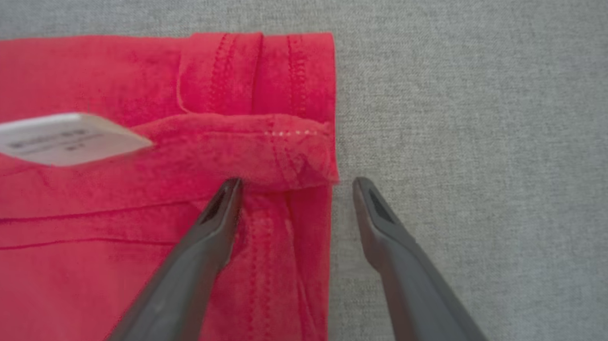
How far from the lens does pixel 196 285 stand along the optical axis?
0.067 meters

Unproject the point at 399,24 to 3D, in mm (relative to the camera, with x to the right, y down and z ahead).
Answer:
(40, -62, 114)

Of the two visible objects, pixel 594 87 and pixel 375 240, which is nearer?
pixel 375 240

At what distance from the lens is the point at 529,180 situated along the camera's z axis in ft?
0.362

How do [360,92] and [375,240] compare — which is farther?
[360,92]

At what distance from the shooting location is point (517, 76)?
0.374 ft

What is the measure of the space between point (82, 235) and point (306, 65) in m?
0.101

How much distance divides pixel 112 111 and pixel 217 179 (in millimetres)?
46

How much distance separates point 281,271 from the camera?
9.9 centimetres

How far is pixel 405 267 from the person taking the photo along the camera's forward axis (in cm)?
7.1

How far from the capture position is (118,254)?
0.100 metres

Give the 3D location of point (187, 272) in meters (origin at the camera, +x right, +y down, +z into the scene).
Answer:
(-0.028, 0.024, 0.068)

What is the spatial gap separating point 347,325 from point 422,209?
5.2cm

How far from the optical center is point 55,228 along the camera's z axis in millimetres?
99

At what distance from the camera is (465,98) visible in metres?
0.112

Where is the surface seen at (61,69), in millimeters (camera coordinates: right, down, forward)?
(-89, -37, 98)

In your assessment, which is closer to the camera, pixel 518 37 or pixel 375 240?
pixel 375 240

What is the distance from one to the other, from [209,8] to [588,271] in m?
0.189

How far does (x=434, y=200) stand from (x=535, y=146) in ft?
0.162

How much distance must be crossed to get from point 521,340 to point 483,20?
0.436ft

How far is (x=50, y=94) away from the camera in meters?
0.097
